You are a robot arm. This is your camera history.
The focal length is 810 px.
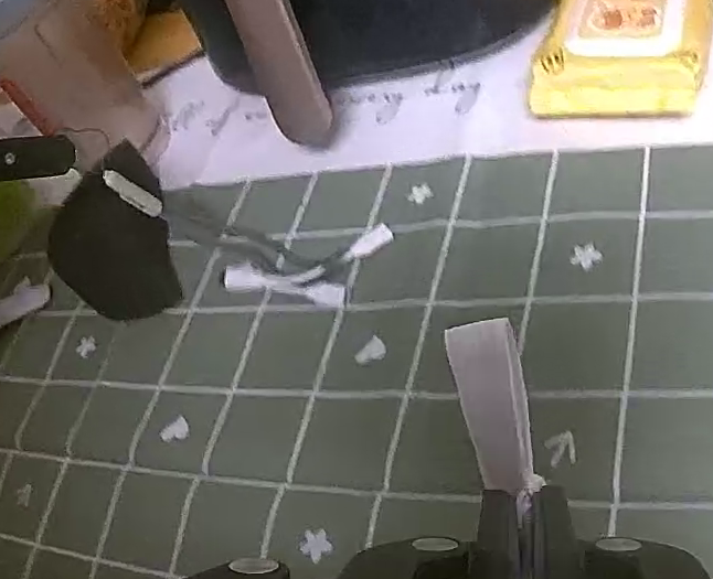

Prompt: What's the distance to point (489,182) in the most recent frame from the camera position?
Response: 42.6 cm

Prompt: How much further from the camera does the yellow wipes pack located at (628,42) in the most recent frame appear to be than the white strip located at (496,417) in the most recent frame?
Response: 26.8 cm

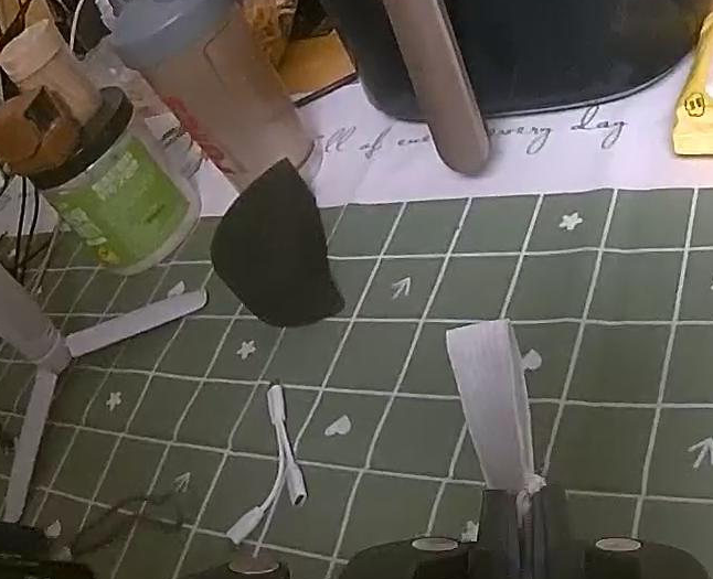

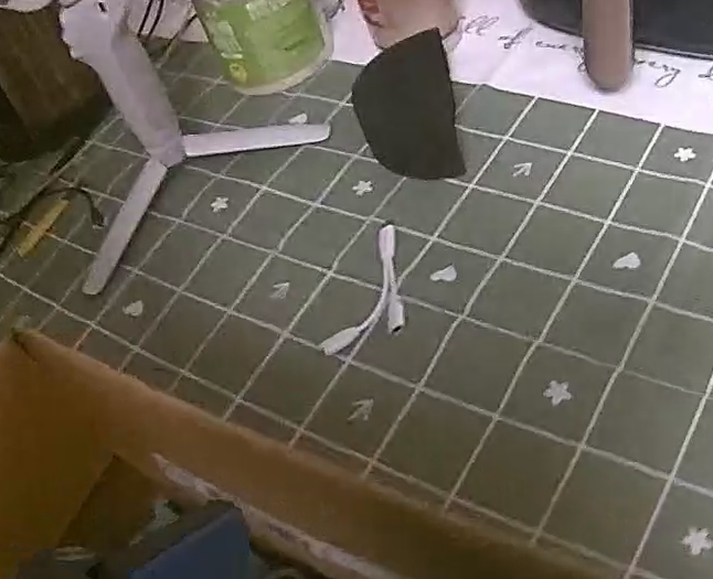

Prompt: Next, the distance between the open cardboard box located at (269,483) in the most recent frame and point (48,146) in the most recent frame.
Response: 56.0 cm

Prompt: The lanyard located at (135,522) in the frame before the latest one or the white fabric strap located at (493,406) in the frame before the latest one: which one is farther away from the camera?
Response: the lanyard

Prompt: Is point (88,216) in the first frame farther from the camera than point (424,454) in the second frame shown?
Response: yes

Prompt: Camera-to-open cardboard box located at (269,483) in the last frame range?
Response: 26.7 cm

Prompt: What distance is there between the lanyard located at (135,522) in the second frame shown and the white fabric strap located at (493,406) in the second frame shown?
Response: 39.8 cm

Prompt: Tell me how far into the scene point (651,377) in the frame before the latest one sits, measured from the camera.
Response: 37.7 cm

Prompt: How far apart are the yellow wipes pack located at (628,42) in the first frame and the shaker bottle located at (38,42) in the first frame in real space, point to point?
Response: 35.1 cm

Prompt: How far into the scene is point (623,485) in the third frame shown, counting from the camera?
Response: 37.6 cm

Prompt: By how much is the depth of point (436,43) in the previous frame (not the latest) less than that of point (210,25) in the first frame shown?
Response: 7.0 cm

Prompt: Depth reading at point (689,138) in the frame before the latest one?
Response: 43.8 cm

